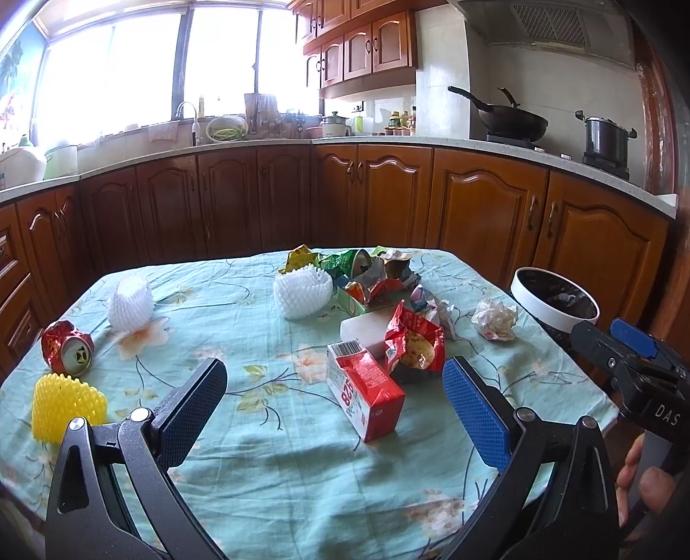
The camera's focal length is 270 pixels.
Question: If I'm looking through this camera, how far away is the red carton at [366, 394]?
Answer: ~18.4 cm

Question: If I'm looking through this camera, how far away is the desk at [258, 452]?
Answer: ~17.6 cm

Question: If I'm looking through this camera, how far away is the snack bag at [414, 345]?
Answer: ~25.1 cm

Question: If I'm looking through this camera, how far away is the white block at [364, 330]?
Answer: ~28.4 cm

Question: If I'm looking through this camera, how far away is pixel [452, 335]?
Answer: ~30.4 cm

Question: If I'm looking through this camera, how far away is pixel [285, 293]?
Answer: ~34.0 cm

